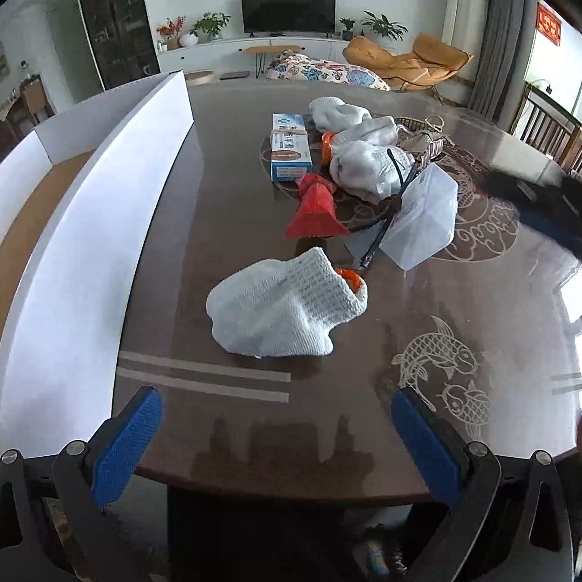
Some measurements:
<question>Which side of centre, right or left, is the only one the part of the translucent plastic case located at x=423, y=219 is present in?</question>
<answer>right</answer>
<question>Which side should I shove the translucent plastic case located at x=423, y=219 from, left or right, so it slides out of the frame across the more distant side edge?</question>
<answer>right</answer>
